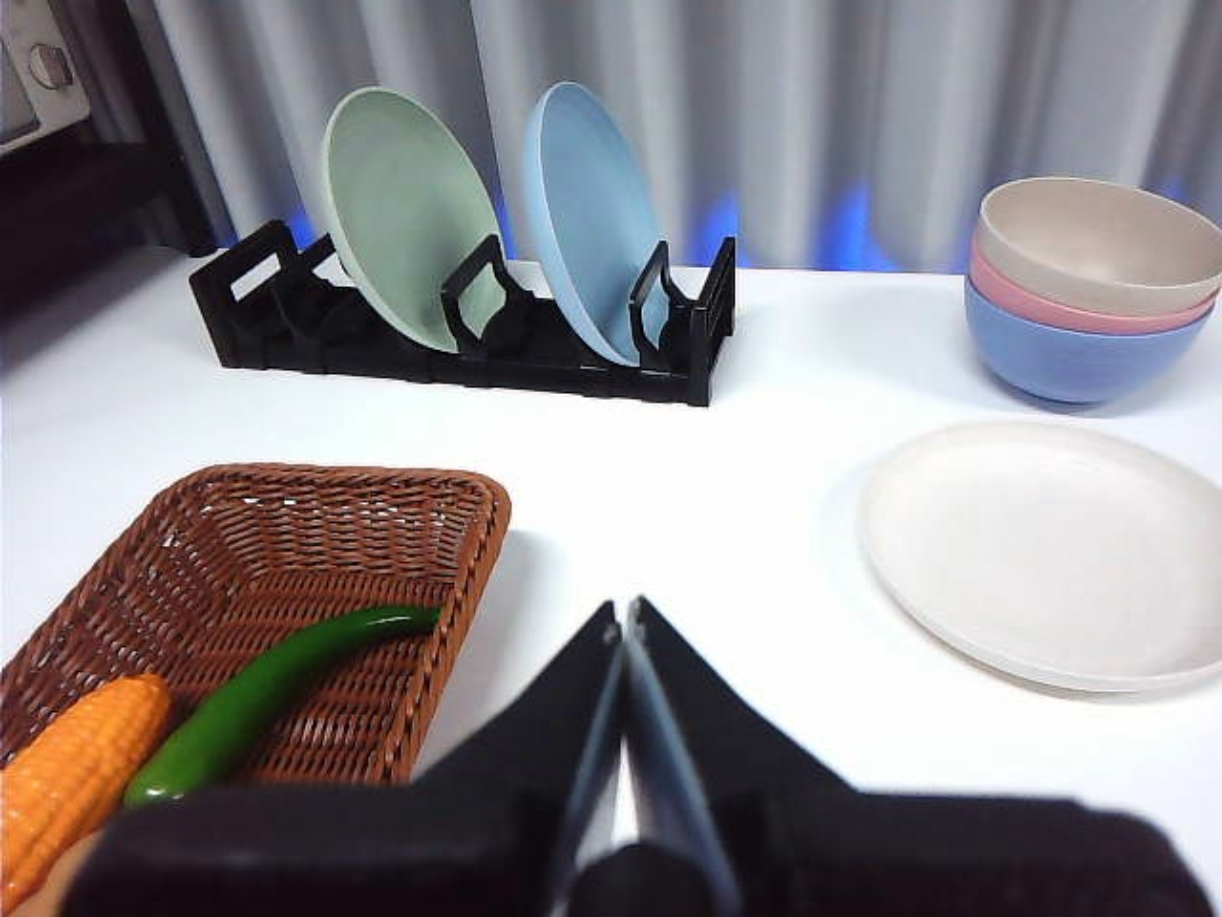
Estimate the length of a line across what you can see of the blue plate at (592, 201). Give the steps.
Real size ≈ 19.2 cm
Opposite edges: (549, 88), (637, 364)
Size in the image = √((637 - 549)² + (364 - 88)²) = 290 px
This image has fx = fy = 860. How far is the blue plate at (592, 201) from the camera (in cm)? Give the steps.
Depth = focal length · real size / size in the image = 860 · 19.2 / 290 = 56.9 cm
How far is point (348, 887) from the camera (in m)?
0.05
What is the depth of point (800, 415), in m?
0.61
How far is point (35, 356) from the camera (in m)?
0.74
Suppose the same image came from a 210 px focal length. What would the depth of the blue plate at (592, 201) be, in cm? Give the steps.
Depth = focal length · real size / size in the image = 210 · 19.2 / 290 = 13.9 cm
